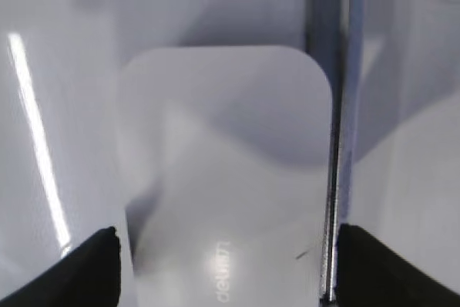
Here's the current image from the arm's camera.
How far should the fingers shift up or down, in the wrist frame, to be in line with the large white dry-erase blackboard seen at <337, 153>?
up 1.0 in
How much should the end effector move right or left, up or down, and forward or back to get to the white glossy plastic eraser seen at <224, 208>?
left 0.0 in / up 0.7 in / back 0.1 in
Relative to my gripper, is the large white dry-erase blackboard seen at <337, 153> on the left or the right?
right
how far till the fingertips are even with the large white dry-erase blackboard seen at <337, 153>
0.8 in
